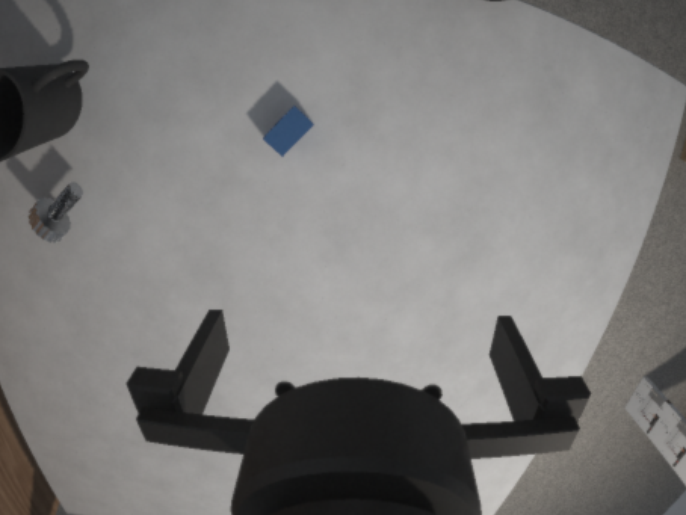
In the end effector's own frame, reaching the mug takes a move of 34 cm left, 10 cm up and 18 cm forward.
In the end effector's own frame, reaching the block takes a move of 7 cm left, 4 cm up and 25 cm forward.
In the end effector's own frame, reaching the spot at pixel (429, 46) takes a move of 6 cm right, 12 cm up and 29 cm forward.
In the end effector's own frame, reaching the spot at pixel (376, 2) takes a move of 1 cm right, 16 cm up and 29 cm forward.
The axial distance from the jaws to the bolt is 20 cm.
The approach-axis offset between the TCP and the spot at pixel (482, 269) is 31 cm.
